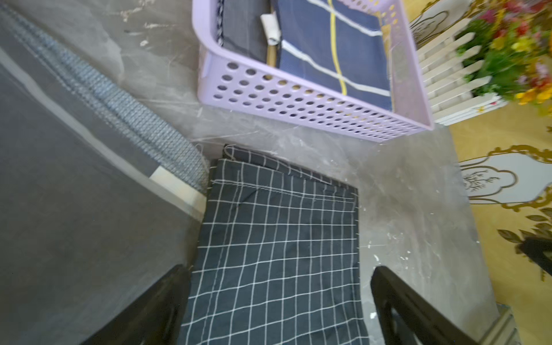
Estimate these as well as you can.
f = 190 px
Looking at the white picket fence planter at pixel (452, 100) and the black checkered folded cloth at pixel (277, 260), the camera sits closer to the black checkered folded cloth.
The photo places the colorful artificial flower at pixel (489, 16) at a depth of 0.429 meters.
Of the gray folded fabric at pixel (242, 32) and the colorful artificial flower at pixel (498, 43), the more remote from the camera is the colorful artificial flower.
